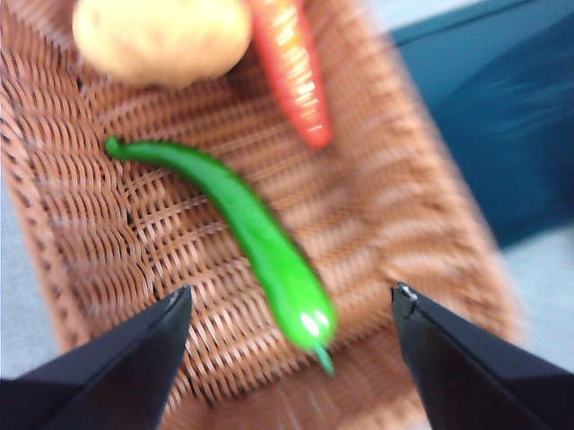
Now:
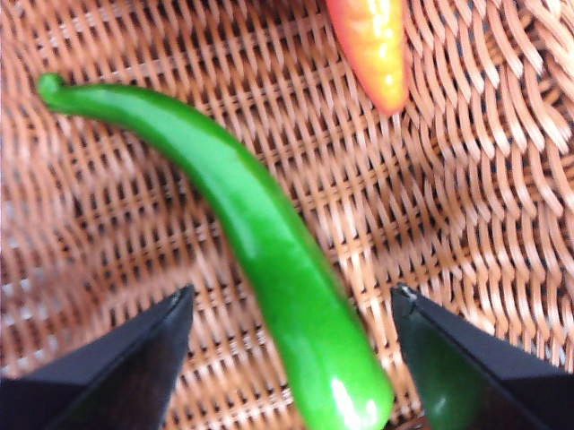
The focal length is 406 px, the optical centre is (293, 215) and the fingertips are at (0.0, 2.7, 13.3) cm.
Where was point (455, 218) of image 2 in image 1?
[369, 208]
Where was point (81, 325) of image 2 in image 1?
[137, 289]
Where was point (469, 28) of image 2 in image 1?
[354, 98]
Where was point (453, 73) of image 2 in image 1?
[350, 123]
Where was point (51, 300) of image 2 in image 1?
[119, 272]
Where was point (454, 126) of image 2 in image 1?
[357, 153]
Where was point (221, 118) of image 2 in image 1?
[218, 156]
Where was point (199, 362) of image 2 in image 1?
[214, 313]
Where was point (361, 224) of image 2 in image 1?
[314, 217]
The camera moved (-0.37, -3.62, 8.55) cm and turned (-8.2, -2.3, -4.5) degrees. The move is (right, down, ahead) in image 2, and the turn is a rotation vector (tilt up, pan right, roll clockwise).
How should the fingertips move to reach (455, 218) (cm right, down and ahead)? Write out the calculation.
Same point in image 1: (369, 208)
Lens distortion: small
With the camera's turn undone = (369, 208) rotated by (8.2, 2.3, 4.5) degrees = (390, 156)
Parallax in x = 390 - 455 = -65 px
Pixels from centre = 390 - 293 = 97 px
Depth = (focal length * move right - pixels from centre * move ahead) / parallax = (406 * (-0.37) - 97 * 8.55) / (-65) = (-150.22 - 829.35) / (-65) = -979.57 / (-65) = 15.1 cm
Right of the camera = (x - centre x) * depth / focal length = (455 - 293) * 15.1 / 406 = 6.0 cm
Down from the camera = (y - centre y) * depth / focal length = (218 - 215) * 15.1 / 406 = 0.1 cm
From the fingertips = (right, down, depth) - fingertips = (6.0, 0.1, 15.1) - (0.0, 2.7, 13.3) = (6.0, -2.6, 1.8) cm
Between the fingers? no
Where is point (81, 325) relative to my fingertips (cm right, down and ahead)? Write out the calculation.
Same point in image 1: (137, 289)
Lens distortion: small
With the camera's turn undone = (137, 289) rotated by (8.2, 2.3, 4.5) degrees = (154, 218)
Parallax in y = 218 - 325 = -107 px
Pixels from centre = 218 - 215 = 3 px
Depth = (focal length * move down - pixels from centre * move ahead) / parallax = (406 * (-3.62) - 3 * 8.55) / (-107) = (-1469.72 - 25.65) / (-107) = -1495.37 / (-107) = 14.0 cm
Right of the camera = (x - centre x) * depth / focal length = (81 - 293) * 14.0 / 406 = -7.3 cm
Down from the camera = (y - centre y) * depth / focal length = (325 - 215) * 14.0 / 406 = 3.8 cm
From the fingertips = (right, down, depth) - fingertips = (-7.3, 3.8, 14.0) - (0.0, 2.7, 13.3) = (-7.3, 1.1, 0.7) cm
Between the fingers? no
